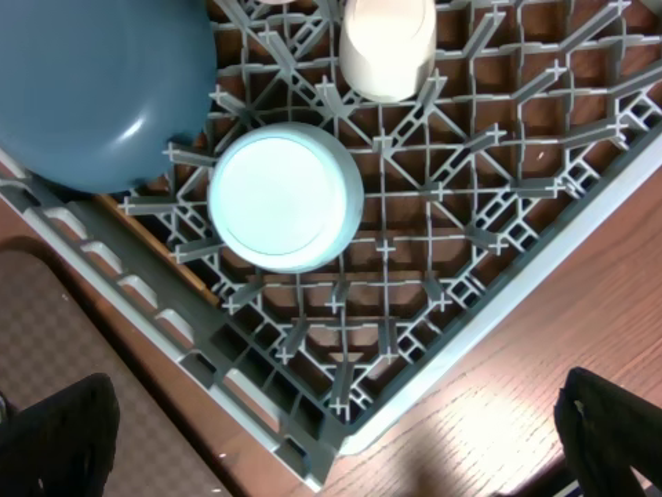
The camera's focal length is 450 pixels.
Current distance from fingertips to the white cup at [386, 36]? Tell me briefly. That's about 0.253 metres.
